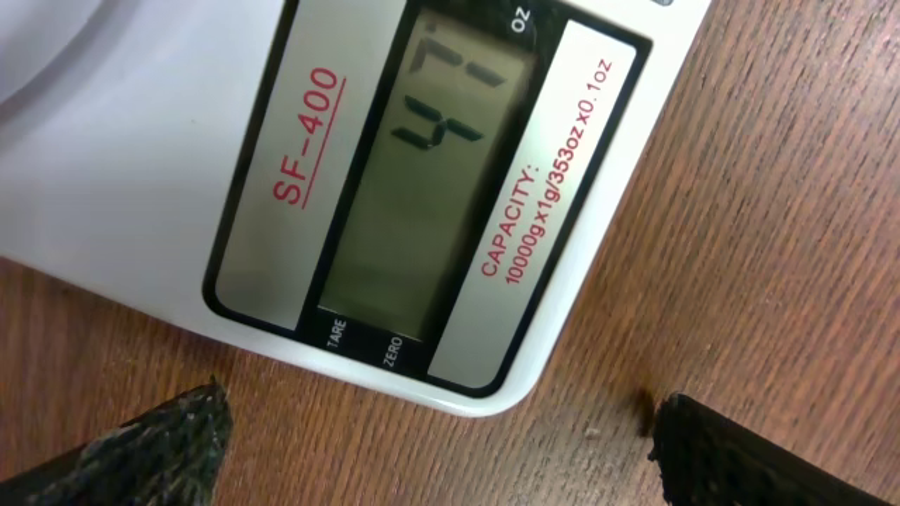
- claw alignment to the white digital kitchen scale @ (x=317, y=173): left: 2.1 centimeters and up: 5.1 centimeters
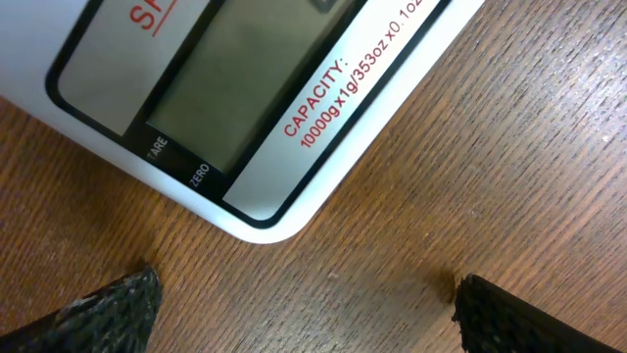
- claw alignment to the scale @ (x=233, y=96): left: 1.6 centimeters and up: 5.8 centimeters
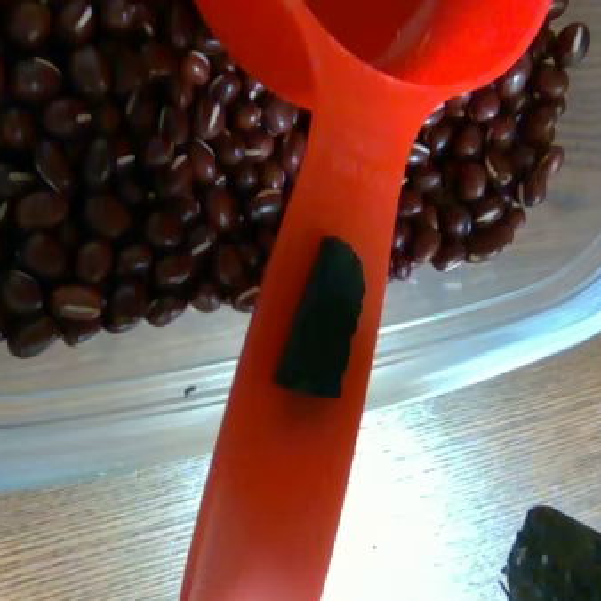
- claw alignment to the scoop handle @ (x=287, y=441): right: 0.6 centimeters and up: 2.8 centimeters
